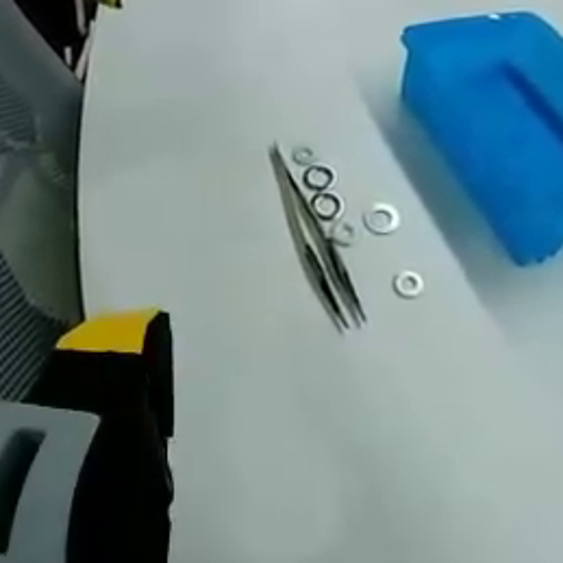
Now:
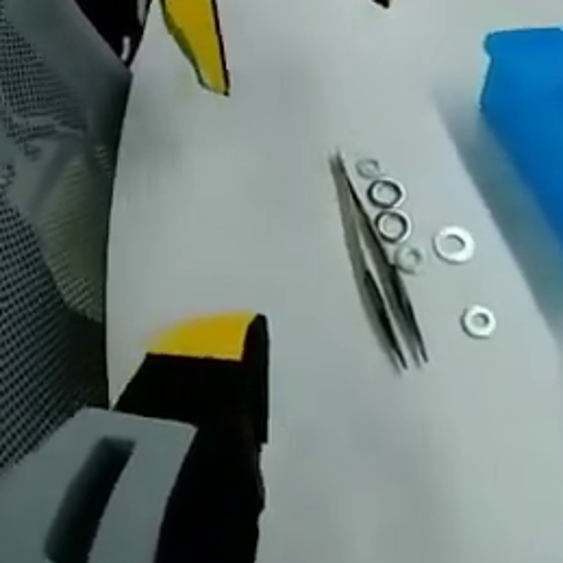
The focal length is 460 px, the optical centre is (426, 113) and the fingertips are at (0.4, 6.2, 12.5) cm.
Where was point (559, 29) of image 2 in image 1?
[484, 17]
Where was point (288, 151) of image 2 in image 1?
[229, 146]
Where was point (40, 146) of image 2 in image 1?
[0, 162]
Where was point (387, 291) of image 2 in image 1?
[326, 262]
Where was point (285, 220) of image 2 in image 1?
[232, 209]
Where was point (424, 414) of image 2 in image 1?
[364, 370]
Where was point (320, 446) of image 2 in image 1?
[273, 408]
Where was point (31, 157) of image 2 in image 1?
out of view
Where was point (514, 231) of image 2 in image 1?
[436, 203]
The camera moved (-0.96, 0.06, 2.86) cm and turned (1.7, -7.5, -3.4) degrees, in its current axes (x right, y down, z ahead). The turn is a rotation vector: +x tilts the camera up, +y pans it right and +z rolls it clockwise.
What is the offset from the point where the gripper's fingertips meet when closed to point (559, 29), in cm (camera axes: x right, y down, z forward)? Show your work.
Match in image 1: (484, 17)
Lens distortion: too large to triangulate
Estimated depth ≈ 28.8 cm
Right of the camera ≈ 8.7 cm
Down from the camera ≈ -5.5 cm
From the fingertips = (right, down, depth) - fingertips = (8.7, -5.5, 28.8) - (0.4, 6.2, 12.5) = (8.3, -11.7, 16.3) cm
Is that point where the fingertips would close? no
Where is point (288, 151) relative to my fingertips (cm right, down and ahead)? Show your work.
Match in image 1: (229, 146)
Lens distortion: too large to triangulate
Estimated depth ≈ 25.0 cm
Right of the camera ≈ -7.8 cm
Down from the camera ≈ 2.1 cm
From the fingertips = (right, down, depth) - fingertips = (-7.8, 2.1, 25.0) - (0.4, 6.2, 12.5) = (-8.2, -4.1, 12.5) cm
Is that point where the fingertips would close? no
